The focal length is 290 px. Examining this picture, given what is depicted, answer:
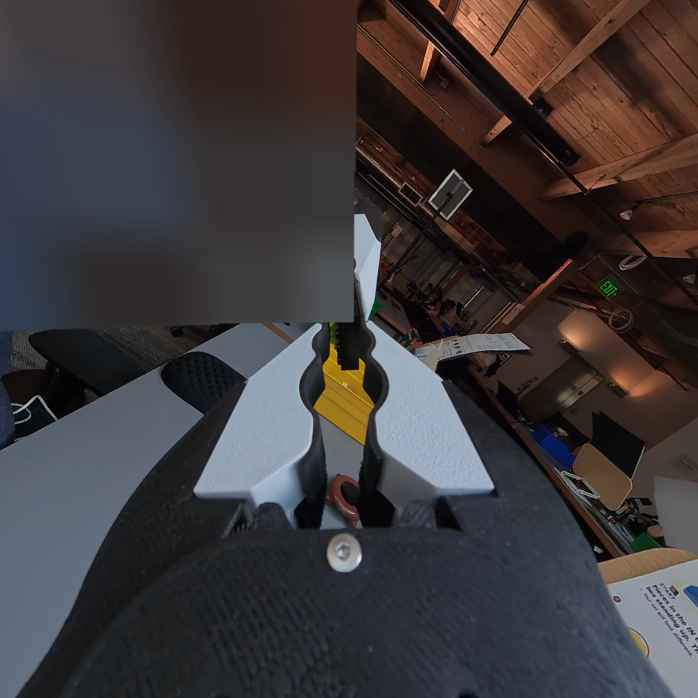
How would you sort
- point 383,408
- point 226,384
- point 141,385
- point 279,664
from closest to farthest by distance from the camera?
point 279,664 → point 383,408 → point 141,385 → point 226,384

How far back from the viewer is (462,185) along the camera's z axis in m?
2.366

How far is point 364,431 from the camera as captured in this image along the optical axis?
682 millimetres

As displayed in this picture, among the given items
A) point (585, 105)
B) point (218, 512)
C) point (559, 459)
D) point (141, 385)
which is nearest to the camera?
point (218, 512)

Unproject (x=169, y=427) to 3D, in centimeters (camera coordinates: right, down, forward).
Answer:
(-25.8, 11.3, 42.1)

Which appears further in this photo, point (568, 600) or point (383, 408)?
point (383, 408)

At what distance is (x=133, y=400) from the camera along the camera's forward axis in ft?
1.372

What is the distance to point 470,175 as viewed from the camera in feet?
15.004

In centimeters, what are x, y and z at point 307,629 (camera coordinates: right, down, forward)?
(-0.6, 4.0, 4.2)

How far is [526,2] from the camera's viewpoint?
2.571m

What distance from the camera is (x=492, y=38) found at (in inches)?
122.78

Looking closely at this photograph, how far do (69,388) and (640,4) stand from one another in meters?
3.423

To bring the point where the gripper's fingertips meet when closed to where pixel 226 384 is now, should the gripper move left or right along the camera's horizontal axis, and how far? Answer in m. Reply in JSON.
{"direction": "left", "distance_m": 0.223}

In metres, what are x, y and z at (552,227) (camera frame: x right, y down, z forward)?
(3.283, -1.966, 4.734)

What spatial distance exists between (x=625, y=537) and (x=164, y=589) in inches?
94.97

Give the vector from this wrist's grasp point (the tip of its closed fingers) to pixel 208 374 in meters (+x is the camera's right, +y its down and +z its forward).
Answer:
(-0.252, 0.059, 0.375)

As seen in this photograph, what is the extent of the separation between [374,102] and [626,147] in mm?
3275

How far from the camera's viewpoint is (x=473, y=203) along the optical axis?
4.708 metres

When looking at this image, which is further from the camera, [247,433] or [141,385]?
[141,385]

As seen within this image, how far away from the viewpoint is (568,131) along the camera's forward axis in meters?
3.454

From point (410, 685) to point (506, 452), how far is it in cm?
5.0

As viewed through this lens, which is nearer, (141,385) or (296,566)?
(296,566)

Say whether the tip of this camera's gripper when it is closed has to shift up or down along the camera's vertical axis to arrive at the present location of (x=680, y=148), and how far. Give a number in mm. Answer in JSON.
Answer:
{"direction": "up", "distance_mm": 1724}

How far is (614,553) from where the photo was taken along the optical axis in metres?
1.315

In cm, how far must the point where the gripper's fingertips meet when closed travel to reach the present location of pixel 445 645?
12.6

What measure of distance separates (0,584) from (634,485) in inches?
230.50

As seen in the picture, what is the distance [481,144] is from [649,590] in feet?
18.213
